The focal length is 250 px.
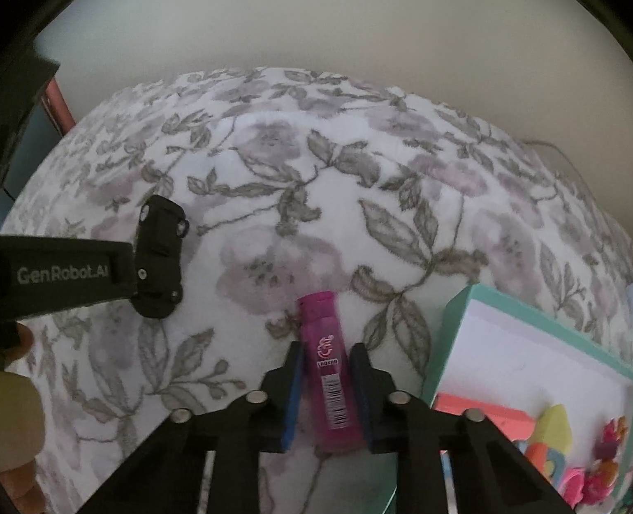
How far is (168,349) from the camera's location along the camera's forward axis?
12.3cm

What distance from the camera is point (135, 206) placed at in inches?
7.02

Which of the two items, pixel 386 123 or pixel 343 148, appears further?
pixel 386 123

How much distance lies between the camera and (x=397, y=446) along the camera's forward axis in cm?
5.9

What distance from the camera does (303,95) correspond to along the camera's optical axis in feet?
0.811

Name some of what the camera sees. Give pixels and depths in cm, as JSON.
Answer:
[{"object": "white plush fleece blanket", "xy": [279, 191], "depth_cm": 17.3}, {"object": "barcode label", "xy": [335, 402], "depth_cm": 10.1}]

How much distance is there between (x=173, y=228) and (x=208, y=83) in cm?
31.5

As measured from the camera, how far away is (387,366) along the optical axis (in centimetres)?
11.7

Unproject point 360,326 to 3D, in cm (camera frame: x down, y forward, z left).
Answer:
(3.6, 12.8, -2.3)

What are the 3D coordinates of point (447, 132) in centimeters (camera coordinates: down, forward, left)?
(-13.2, 21.3, -13.1)

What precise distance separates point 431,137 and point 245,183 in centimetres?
17.3

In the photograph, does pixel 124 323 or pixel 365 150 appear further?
pixel 365 150

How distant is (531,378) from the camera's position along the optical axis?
101mm

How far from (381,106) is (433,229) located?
0.540 feet

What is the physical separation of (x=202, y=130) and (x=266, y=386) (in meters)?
0.249

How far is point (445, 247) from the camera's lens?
0.488ft

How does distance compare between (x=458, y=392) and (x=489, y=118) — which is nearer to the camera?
(x=458, y=392)

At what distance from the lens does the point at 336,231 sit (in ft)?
0.512
